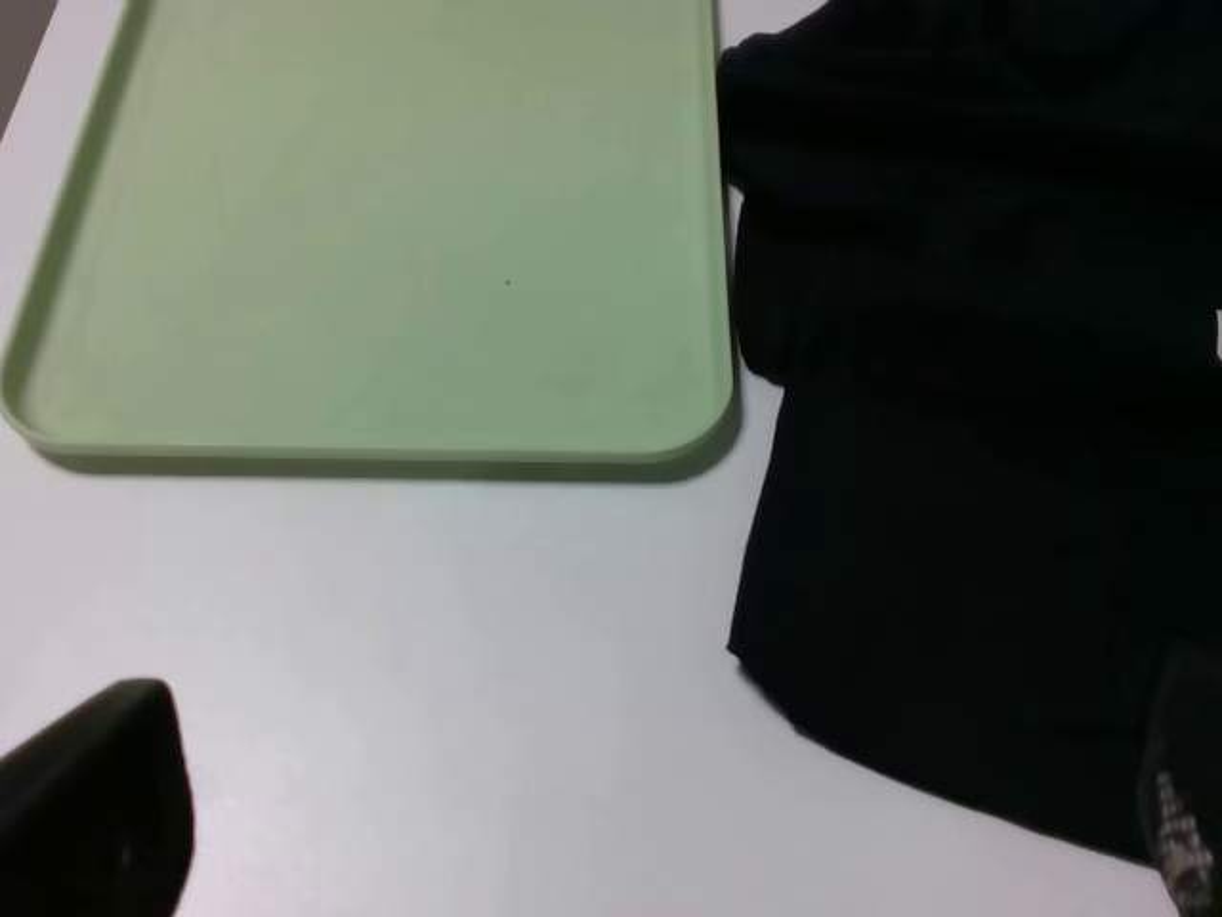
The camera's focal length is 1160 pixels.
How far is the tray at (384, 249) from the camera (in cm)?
43.5
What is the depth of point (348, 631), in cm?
36.2
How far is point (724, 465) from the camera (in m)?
0.398
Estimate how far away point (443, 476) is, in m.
0.393
